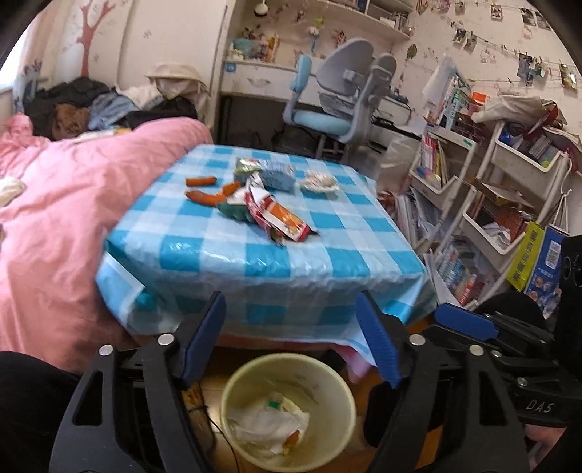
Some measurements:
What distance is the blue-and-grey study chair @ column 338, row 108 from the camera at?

about 0.875 metres

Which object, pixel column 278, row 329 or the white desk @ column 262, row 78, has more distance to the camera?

the white desk @ column 262, row 78

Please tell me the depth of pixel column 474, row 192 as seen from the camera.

about 0.614 metres

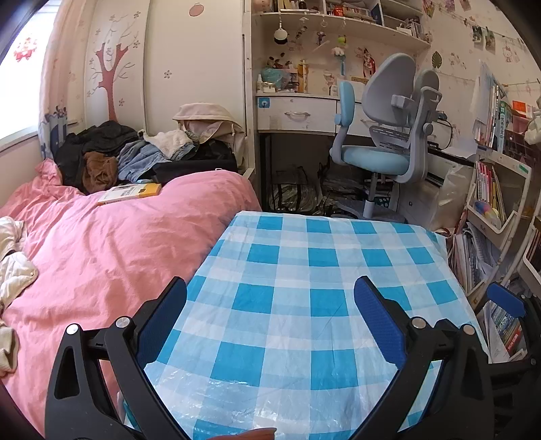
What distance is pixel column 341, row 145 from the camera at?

about 0.776 metres

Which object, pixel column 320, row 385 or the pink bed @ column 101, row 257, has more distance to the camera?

the pink bed @ column 101, row 257

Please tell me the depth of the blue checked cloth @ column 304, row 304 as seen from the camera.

about 0.285 metres

